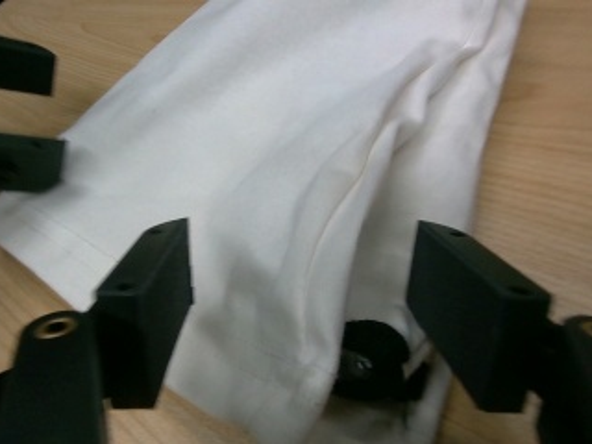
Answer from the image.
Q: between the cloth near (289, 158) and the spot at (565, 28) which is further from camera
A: spot at (565, 28)
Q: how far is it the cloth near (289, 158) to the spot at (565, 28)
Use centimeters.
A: 12.3
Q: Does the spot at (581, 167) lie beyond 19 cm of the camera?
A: No.
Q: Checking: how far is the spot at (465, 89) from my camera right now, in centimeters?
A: 12.8
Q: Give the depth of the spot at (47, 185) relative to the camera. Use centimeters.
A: 15.2
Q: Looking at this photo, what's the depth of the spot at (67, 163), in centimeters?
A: 15.9
